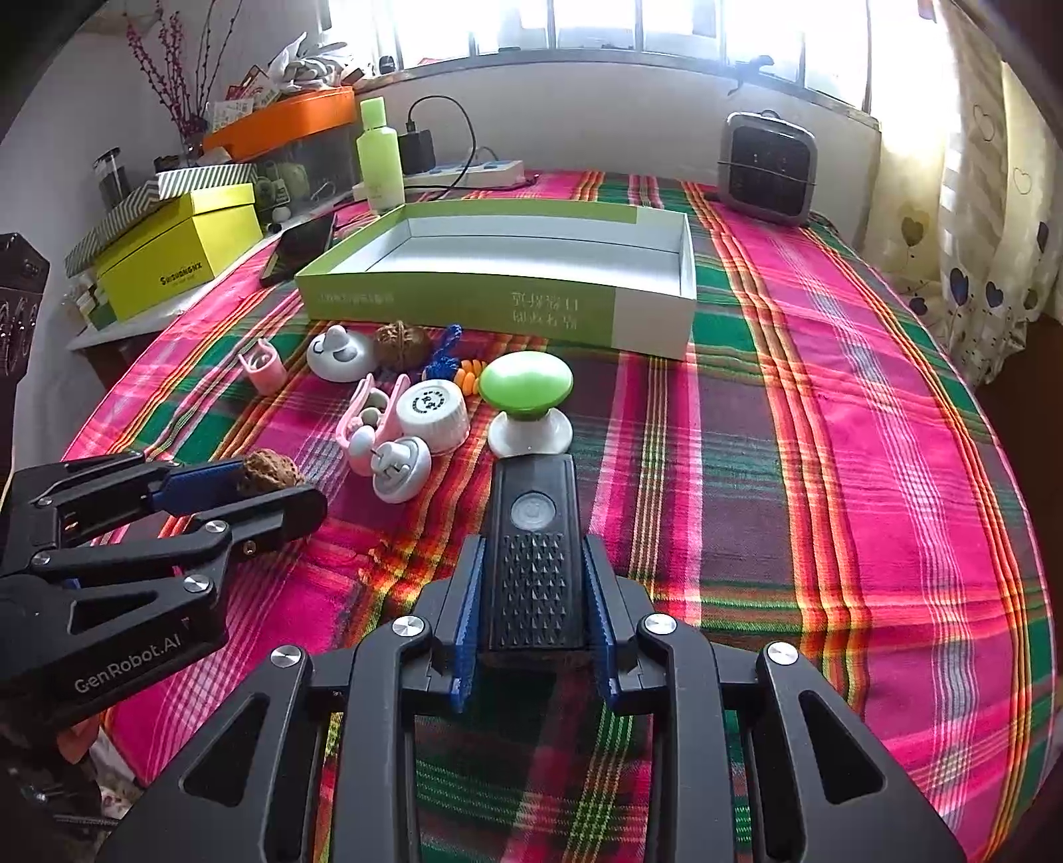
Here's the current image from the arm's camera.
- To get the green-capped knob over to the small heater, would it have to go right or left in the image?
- right
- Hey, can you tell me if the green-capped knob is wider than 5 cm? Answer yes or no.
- no
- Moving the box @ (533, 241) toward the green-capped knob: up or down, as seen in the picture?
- down
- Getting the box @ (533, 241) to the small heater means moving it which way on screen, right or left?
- right
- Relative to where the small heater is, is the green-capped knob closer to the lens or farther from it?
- closer
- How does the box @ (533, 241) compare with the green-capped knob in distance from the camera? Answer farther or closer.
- farther
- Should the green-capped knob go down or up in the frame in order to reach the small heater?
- up
